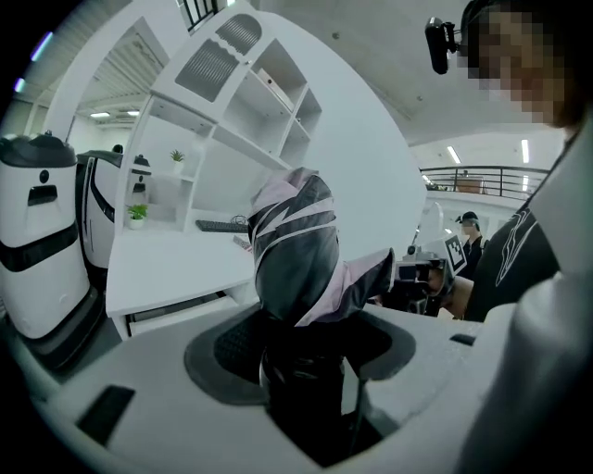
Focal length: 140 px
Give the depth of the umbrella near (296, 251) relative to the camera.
Estimated at 0.085 m.
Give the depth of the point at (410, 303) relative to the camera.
Estimated at 0.178 m.
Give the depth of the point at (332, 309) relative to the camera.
Estimated at 0.083 m.
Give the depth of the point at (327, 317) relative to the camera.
Estimated at 0.081 m.
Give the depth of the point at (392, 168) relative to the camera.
Estimated at 1.354 m.
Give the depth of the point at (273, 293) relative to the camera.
Estimated at 0.086 m.
